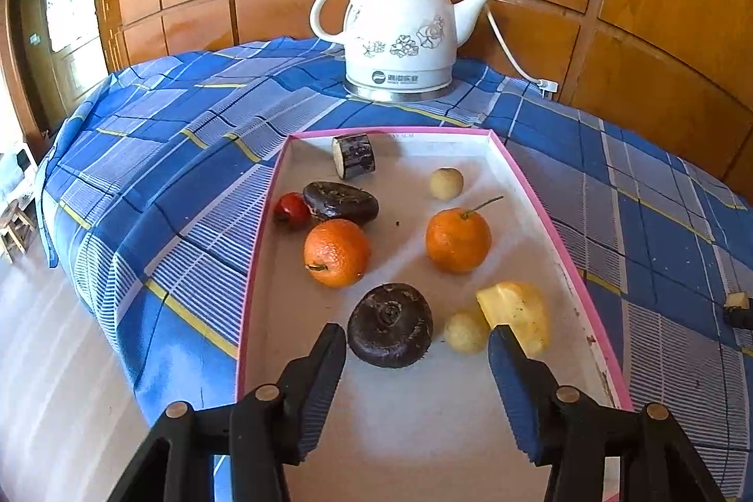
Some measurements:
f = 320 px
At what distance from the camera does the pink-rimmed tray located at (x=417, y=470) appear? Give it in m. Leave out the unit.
0.127

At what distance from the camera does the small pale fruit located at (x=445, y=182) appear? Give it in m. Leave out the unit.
0.239

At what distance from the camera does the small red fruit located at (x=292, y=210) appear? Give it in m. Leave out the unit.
0.204

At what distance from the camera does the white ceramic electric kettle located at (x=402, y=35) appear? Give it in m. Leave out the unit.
0.313

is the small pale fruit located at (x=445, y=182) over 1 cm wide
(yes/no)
Yes.

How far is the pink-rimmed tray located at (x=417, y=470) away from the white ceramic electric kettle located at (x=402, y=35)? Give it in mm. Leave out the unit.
397

